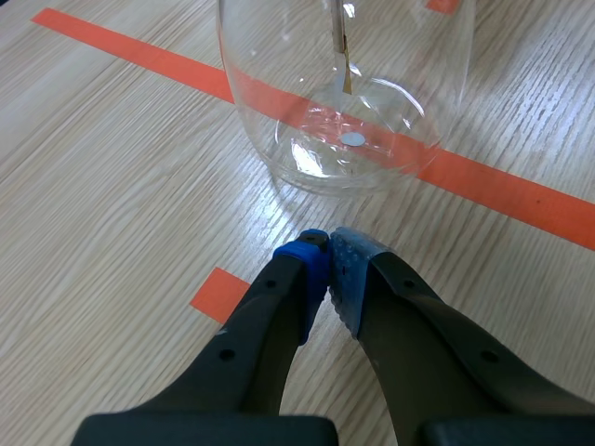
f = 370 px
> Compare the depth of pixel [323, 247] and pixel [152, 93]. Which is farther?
Pixel [152, 93], I'd say.
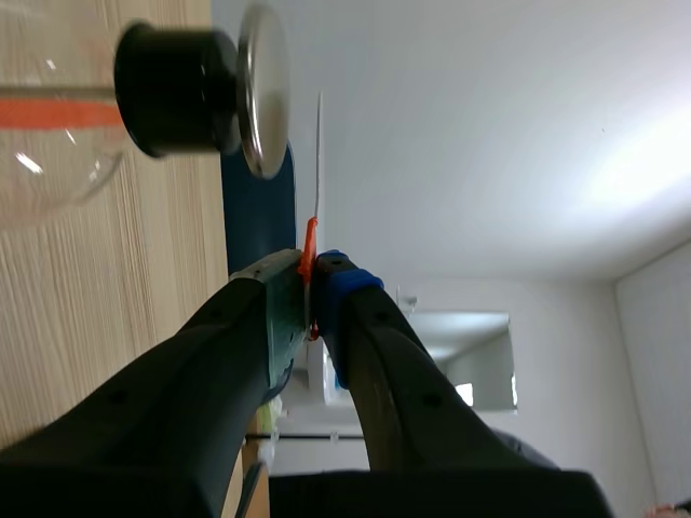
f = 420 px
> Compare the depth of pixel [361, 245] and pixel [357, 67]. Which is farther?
Pixel [361, 245], I'd say.
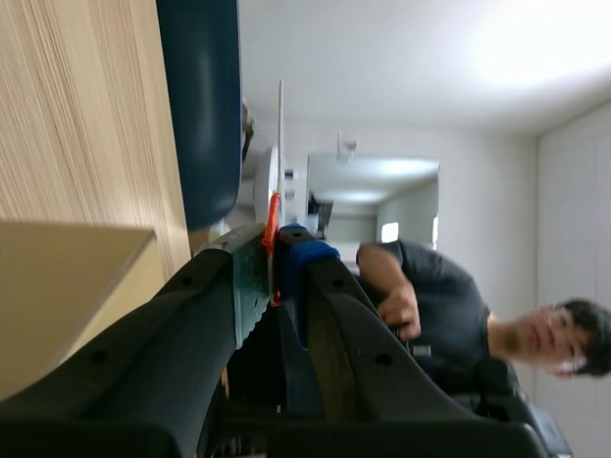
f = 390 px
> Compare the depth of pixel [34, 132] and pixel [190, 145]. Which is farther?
Pixel [190, 145], I'd say.
